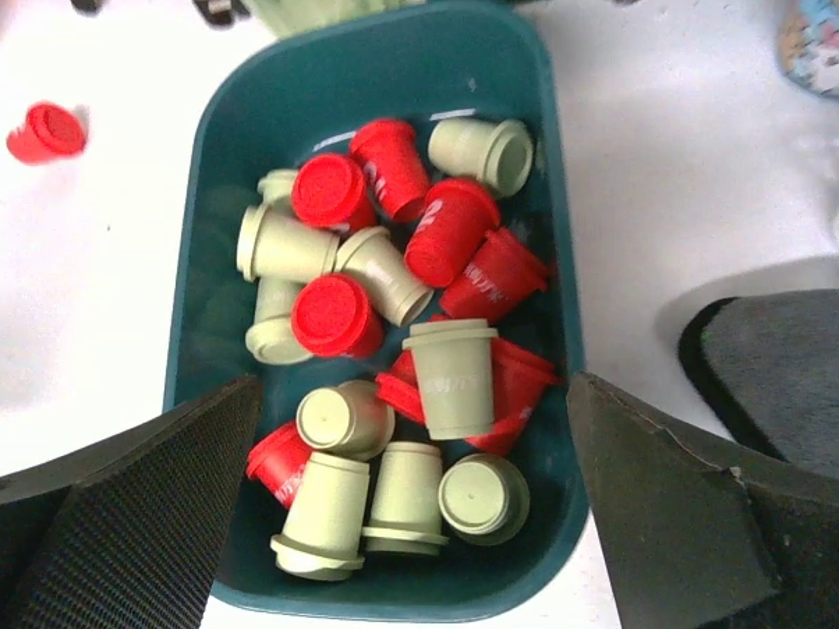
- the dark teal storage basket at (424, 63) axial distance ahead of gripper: 18.1 cm
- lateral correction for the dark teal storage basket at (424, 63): Right
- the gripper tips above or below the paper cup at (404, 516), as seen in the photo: Above
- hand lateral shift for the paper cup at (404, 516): 0.2 cm to the right
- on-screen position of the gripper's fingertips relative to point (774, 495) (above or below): Above
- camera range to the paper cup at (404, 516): 21.4 cm
